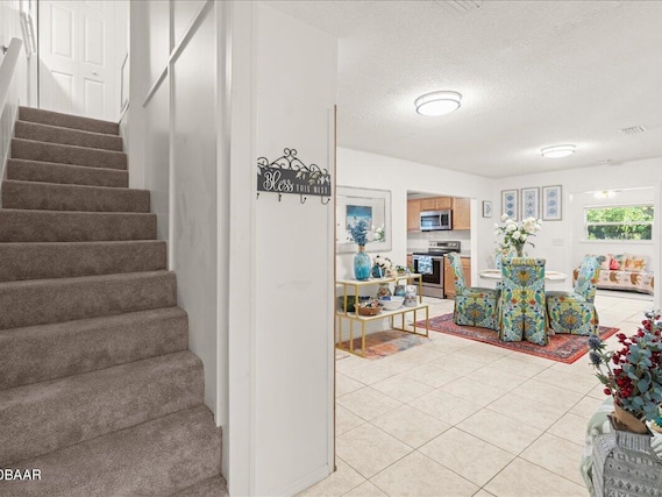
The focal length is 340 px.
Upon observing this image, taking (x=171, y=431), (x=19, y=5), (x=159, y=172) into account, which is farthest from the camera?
(x=19, y=5)

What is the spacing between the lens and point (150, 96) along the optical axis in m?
2.80

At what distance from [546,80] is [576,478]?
279 cm

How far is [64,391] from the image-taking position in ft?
4.69

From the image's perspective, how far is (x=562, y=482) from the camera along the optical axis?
192cm

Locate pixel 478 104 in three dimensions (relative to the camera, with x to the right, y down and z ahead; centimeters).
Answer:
(139, -137, 329)

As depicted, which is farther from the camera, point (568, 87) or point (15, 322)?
point (568, 87)

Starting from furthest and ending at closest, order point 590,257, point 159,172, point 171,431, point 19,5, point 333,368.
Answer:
point 590,257 → point 19,5 → point 159,172 → point 333,368 → point 171,431

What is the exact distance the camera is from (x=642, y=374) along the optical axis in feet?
2.92

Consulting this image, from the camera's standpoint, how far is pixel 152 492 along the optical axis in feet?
4.47

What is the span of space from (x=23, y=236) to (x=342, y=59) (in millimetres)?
2410

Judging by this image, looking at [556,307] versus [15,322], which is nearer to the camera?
[15,322]

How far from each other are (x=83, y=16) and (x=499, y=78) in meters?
5.49

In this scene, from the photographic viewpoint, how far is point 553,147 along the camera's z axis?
192 inches

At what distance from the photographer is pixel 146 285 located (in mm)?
2056

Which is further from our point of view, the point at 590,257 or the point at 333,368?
the point at 590,257

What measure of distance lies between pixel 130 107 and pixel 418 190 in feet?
14.3

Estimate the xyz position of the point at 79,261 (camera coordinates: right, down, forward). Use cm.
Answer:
(-155, 8, 205)

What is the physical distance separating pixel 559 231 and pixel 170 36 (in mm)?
7132

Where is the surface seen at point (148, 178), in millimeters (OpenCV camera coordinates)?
(-1548, -589, 2828)

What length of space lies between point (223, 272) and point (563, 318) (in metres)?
4.90

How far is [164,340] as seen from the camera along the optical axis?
74.2 inches

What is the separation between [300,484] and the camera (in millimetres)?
1819
